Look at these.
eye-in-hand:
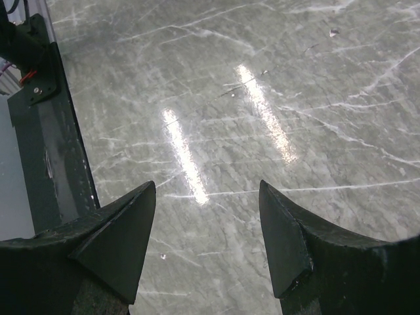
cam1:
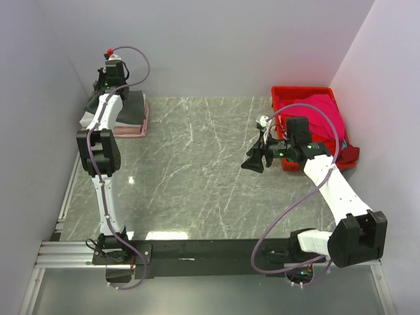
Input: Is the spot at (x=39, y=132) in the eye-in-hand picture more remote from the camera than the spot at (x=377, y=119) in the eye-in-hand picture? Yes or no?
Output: yes
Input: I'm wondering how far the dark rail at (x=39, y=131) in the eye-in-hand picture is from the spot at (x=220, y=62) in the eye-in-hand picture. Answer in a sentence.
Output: It's about 13.4 in.
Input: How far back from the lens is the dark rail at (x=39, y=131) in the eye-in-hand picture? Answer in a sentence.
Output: Its depth is about 17.8 in.
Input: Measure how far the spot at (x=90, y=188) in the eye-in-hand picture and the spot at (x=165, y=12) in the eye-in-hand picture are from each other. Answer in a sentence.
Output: The distance is about 12.6 in.
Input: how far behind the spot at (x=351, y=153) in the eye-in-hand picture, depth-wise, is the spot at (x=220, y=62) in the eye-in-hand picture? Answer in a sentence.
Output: The gap is 3.0 in.
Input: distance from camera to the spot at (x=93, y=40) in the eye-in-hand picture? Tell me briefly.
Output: Roughly 18.7 in from the viewpoint.
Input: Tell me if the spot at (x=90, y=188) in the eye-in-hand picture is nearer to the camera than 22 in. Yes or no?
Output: yes
